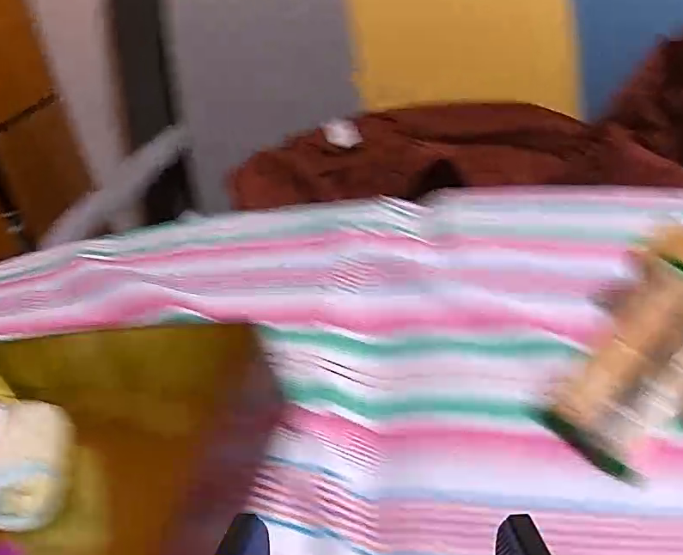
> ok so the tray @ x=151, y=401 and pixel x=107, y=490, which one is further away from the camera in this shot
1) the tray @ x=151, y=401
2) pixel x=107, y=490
1
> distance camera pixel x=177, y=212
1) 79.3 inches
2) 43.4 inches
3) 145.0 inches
2
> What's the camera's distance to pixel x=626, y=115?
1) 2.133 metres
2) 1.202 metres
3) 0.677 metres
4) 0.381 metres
3
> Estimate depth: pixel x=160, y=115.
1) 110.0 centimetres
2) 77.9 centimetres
1
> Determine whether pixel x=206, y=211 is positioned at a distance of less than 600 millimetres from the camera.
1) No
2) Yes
1
